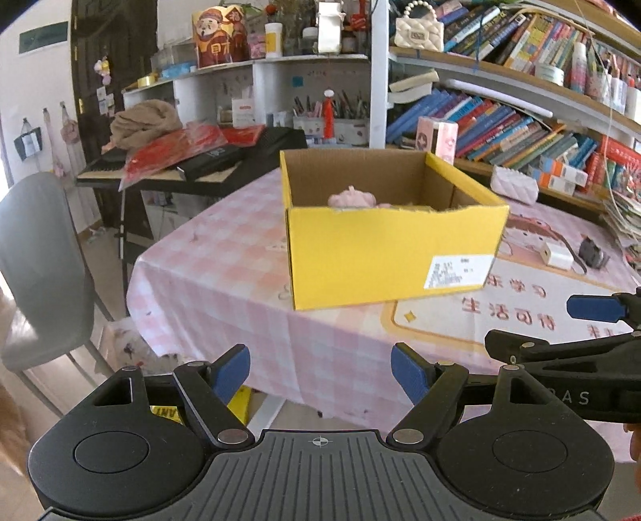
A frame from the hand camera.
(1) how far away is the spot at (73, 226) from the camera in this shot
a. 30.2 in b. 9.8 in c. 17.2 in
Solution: a. 30.2 in
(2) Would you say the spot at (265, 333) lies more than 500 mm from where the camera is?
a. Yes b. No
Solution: b. No
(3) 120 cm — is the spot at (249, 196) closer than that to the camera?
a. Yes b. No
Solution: a. Yes
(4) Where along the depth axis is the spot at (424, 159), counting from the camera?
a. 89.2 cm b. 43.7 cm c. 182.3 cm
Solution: b. 43.7 cm
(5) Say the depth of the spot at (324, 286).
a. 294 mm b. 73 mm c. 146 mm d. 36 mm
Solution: a. 294 mm
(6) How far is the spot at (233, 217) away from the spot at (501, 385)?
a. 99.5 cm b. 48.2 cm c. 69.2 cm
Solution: b. 48.2 cm
